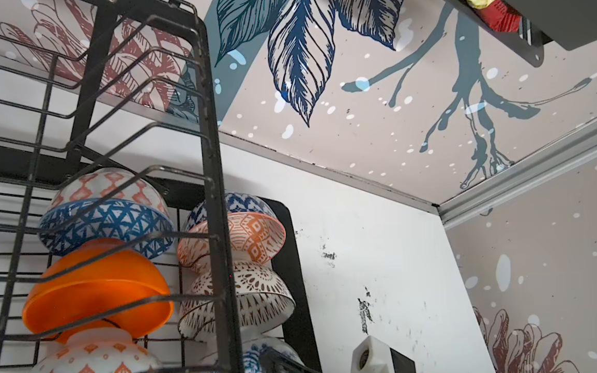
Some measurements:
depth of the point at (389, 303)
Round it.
Somewhere near 58 cm.
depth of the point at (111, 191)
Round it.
Somewhere near 25 cm.
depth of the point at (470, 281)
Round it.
Somewhere near 80 cm.
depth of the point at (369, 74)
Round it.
Somewhere near 54 cm.
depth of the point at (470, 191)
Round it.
Somewhere near 82 cm.
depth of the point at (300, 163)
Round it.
Somewhere near 64 cm.
